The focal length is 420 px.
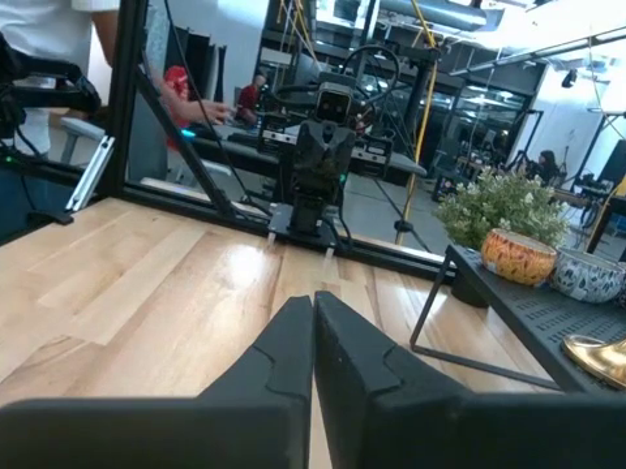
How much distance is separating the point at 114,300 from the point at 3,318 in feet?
0.341

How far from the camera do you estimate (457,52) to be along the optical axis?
16.165 ft

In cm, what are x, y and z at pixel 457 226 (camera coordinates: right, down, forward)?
(22.2, -1.3, 68.2)

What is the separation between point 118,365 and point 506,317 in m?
0.321

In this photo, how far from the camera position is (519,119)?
4.980 m

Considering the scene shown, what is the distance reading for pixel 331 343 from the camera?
0.084 m

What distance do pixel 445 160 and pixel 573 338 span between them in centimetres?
507.1

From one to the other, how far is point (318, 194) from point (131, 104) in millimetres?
359

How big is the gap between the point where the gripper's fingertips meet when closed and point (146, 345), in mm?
326

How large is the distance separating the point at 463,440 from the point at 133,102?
0.772 metres

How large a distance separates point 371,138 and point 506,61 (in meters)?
4.985

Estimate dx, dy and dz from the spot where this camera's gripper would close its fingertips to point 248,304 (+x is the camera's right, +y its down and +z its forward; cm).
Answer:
(-8.1, 6.7, 40.5)

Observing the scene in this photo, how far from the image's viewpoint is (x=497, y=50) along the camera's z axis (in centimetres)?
488.4

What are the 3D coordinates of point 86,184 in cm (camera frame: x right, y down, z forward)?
(-37.5, -8.3, 66.7)

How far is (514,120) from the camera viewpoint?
4.985m

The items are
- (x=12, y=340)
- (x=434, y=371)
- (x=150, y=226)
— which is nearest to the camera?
(x=434, y=371)

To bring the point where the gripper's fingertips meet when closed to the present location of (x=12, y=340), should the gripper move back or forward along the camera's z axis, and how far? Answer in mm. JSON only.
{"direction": "forward", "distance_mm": 225}

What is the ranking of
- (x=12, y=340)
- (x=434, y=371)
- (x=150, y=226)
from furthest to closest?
(x=150, y=226) → (x=12, y=340) → (x=434, y=371)

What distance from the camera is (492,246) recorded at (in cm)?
42.0

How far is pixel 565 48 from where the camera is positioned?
4.787m

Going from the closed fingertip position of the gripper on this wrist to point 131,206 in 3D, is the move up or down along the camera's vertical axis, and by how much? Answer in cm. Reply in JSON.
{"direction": "up", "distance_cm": 6.9}

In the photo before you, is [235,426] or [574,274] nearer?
[235,426]

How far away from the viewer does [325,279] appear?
0.655 metres

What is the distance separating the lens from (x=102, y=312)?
1.344ft

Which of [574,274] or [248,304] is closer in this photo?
[574,274]

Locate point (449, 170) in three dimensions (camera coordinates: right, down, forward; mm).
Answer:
(1577, -754, 5111)

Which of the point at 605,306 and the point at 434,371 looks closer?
the point at 434,371
